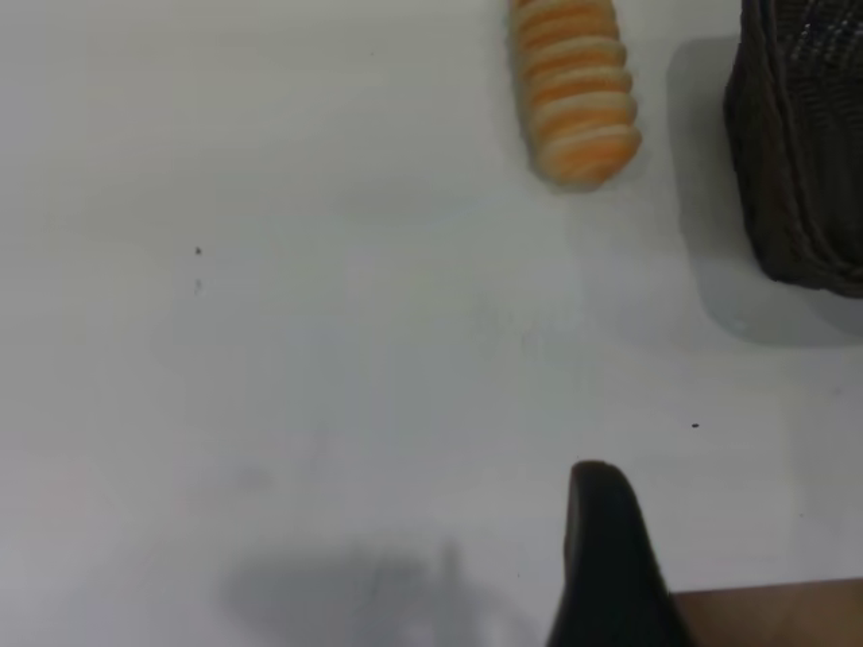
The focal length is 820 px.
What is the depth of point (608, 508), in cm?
10.9
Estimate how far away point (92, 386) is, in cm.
45.6
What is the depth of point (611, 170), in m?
0.481
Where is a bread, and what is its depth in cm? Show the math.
Location: (573, 80)
Edge pixels: (522, 97), (631, 80)
Size in pixels = sqrt((631 - 522)^2 + (97 - 80)^2) = 110 px
True size: about 6.3 cm
Depth = focal length * true size / size in pixels = 820 * 6.3 / 110 = 47.0 cm
